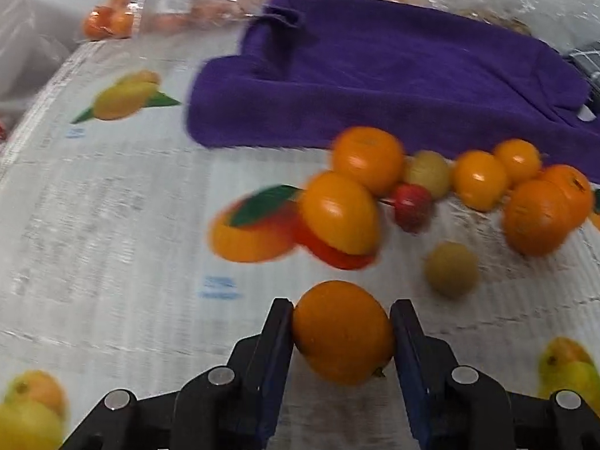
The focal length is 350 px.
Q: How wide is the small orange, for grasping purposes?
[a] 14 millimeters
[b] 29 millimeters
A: b
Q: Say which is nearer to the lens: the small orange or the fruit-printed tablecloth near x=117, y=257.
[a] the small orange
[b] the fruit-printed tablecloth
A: a
